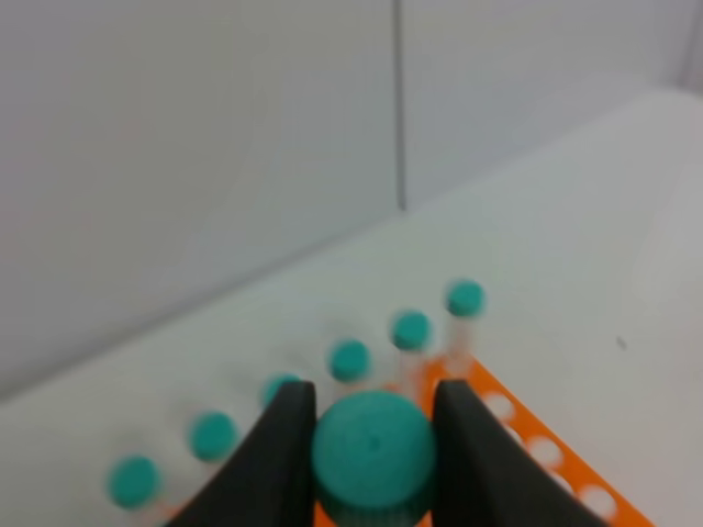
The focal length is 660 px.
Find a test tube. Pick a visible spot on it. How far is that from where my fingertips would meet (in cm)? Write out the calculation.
Where the fingertips would meet: at (375, 430), depth ≈ 12.4 cm
Test tube: at (371, 450), depth ≈ 10.7 cm
Forward = object depth − fingertip depth = 10.7 − 12.4 = -1.7 cm
Right of the fingertips ≈ -0.1 cm
Down from the fingertips ≈ -0.1 cm
Total distance = √(forward² + right² + down²) = √((-1.7)² + (-0.1)² + (-0.1)²) = 1.7 cm
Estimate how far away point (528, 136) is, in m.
0.640
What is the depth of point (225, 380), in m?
0.463
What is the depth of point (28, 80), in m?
0.352
